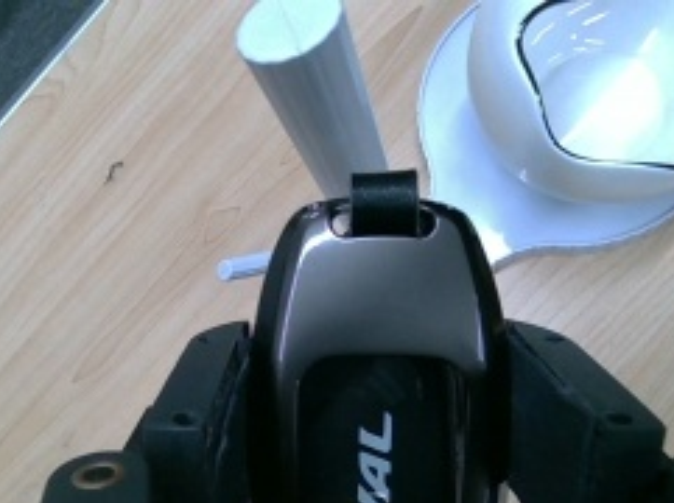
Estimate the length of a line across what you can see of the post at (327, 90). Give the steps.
True span ≈ 1.7 cm
Opposite edges: (272, 105), (361, 81)
Apparent span = √((361 - 272)² + (105 - 81)²) = 92 px
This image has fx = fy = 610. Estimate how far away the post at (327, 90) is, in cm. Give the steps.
Depth = focal length × true span / apparent span = 610 × 1.7 / 92 = 11.3 cm
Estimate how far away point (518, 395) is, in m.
0.093
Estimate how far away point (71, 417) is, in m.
0.391
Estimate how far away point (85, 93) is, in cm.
42.7
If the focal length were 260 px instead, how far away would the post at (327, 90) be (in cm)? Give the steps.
Depth = focal length × true span / apparent span = 260 × 1.7 / 92 = 4.8 cm
